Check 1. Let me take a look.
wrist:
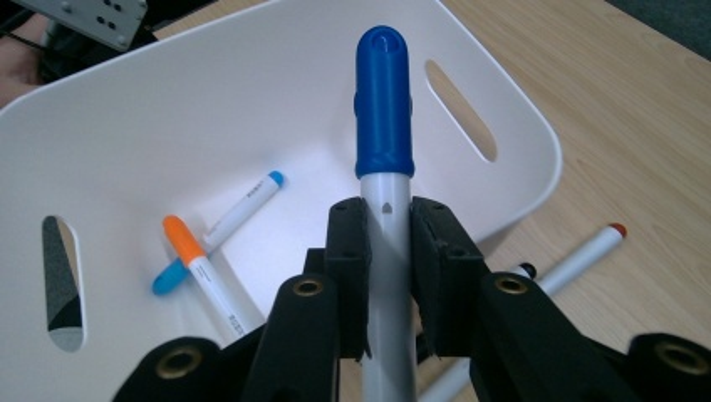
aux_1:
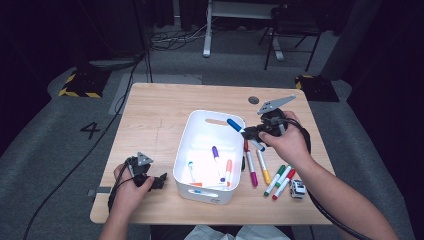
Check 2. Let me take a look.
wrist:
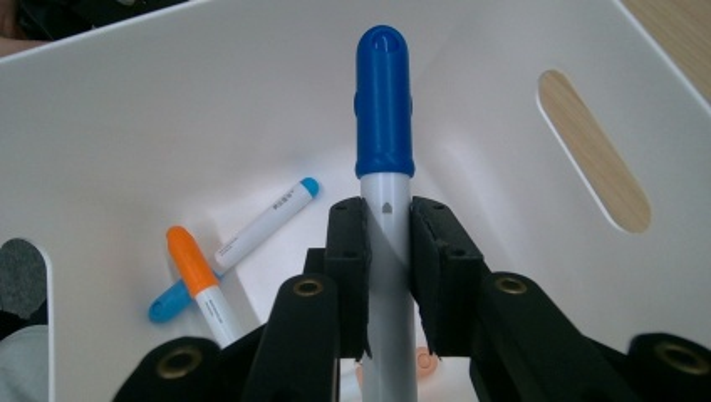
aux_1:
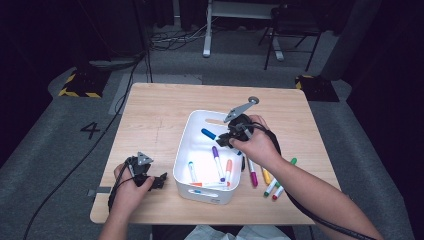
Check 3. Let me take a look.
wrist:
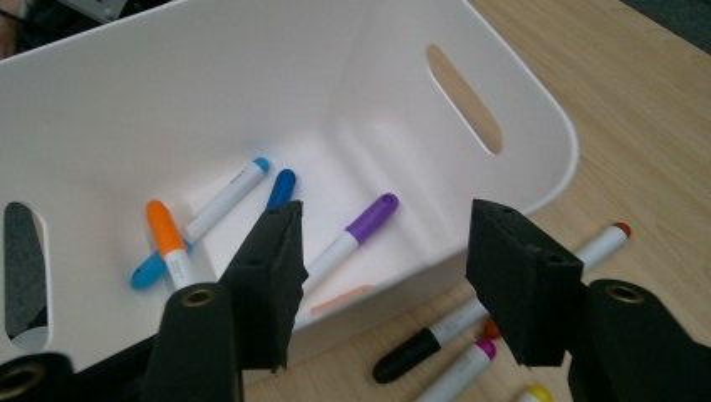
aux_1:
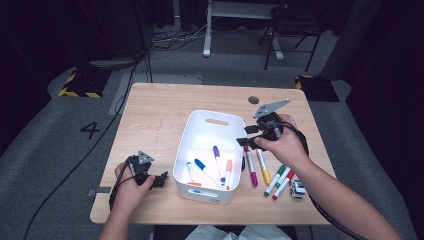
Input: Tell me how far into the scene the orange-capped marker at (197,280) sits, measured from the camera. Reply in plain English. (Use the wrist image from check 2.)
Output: Estimated at 21.6 cm.
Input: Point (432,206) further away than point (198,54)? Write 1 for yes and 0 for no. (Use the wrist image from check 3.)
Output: 1
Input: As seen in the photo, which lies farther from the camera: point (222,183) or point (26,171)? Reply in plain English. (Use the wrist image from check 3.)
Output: Point (222,183) is further.
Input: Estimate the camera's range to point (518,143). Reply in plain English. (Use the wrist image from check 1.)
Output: Close to 18.3 cm.
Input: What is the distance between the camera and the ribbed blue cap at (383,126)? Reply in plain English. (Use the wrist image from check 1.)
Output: Close to 10.8 cm.
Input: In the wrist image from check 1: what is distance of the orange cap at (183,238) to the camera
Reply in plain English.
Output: Maybe 27.7 cm.
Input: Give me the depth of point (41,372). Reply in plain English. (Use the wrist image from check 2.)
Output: Somewhere near 29.7 cm.
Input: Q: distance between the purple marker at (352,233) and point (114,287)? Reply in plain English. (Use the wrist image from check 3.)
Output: Somewhere around 16.7 cm.
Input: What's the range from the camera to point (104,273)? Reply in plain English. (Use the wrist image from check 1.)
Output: It's 23.8 cm away.
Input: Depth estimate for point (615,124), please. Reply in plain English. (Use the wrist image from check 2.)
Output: The depth is 14.4 cm.
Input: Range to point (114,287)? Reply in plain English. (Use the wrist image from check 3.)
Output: That's 24.5 cm.
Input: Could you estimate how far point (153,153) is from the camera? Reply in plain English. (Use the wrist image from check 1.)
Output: The camera is 26.5 cm from point (153,153).
